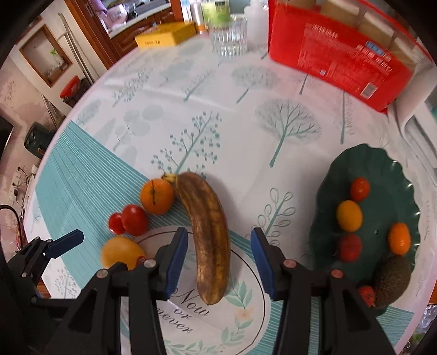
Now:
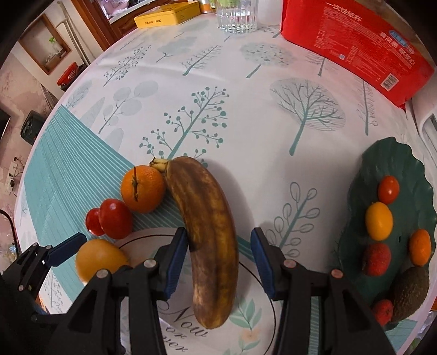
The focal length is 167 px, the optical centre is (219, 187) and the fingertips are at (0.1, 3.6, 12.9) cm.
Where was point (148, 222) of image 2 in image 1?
[160, 222]
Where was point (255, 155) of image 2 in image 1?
[242, 168]
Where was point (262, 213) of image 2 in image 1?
[248, 212]
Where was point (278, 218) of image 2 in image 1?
[261, 216]
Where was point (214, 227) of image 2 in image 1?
[211, 221]
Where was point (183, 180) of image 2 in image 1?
[188, 189]
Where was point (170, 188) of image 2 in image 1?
[178, 195]
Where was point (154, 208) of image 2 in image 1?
[166, 211]
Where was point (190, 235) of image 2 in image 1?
[194, 228]
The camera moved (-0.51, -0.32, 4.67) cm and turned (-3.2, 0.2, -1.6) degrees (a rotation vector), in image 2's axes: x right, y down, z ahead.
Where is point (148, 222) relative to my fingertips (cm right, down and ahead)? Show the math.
Same point in image 1: (160, 222)
Lens distortion: too large to triangulate
Depth ≈ 14.2 cm
Right of the camera ≈ -6.6 cm
Down from the camera ≈ 3.2 cm
From the fingertips = (right, down, depth) - fingertips = (-6.6, 3.2, 14.2) - (0.1, 3.6, 12.9) = (-6.7, -0.4, 1.3) cm
Would the fingertips close on that exact spot? no
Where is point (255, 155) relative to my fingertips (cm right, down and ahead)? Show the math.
Same point in image 1: (242, 168)
Lens distortion: small
With the camera's turn undone = (242, 168) rotated by (3.2, -0.2, 1.6) degrees = (242, 159)
Parallax in x = 242 - 255 = -13 px
Pixels from centre = 242 - 219 = 23 px
Depth = (focal length × move right - pixels from centre × move ahead) / parallax = (167 × (-0.51) - 23 × 4.67) / (-13) = (-85.17 - 107.41) / (-13) = -192.58 / (-13) = 14.8 cm
Right of the camera = (x - centre x) × depth / focal length = (255 - 219) × 14.8 / 167 = 3.2 cm
Down from the camera = (y - centre y) × depth / focal length = (155 - 187) × 14.8 / 167 = -2.8 cm
From the fingertips = (right, down, depth) - fingertips = (3.2, -2.8, 14.8) - (0.1, 3.6, 12.9) = (3.1, -6.4, 1.9) cm
Would the fingertips close on that exact spot? no
